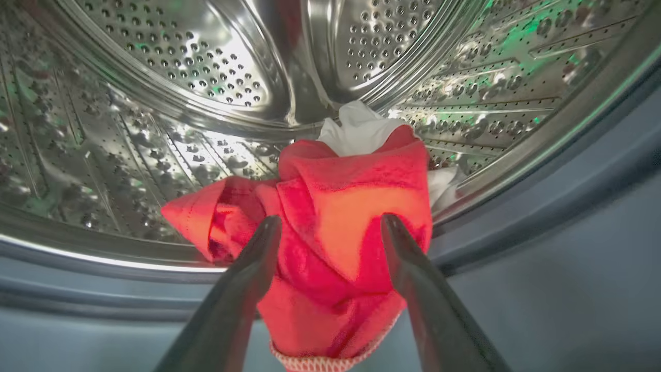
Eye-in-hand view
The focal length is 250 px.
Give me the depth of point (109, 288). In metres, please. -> roughly 0.142 m
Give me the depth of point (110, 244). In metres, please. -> roughly 0.154 m
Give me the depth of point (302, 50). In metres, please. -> roughly 0.326 m
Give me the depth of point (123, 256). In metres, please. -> roughly 0.150 m
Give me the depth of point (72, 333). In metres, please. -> roughly 0.124 m
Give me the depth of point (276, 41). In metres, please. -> roughly 0.316 m
